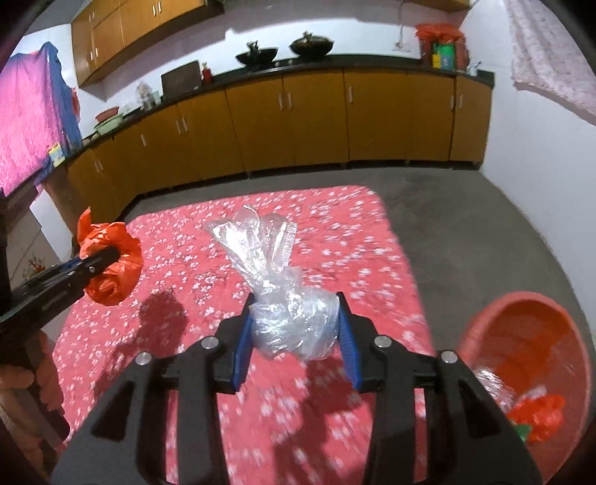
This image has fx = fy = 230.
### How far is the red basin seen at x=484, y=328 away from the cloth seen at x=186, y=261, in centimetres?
~39.1 cm

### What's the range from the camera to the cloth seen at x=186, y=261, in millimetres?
~314 mm

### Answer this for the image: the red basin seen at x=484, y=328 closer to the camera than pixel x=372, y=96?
Yes

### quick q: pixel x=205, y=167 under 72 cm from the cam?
No

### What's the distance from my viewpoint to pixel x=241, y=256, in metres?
~0.123 m

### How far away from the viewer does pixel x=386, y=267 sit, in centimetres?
~25.4 cm

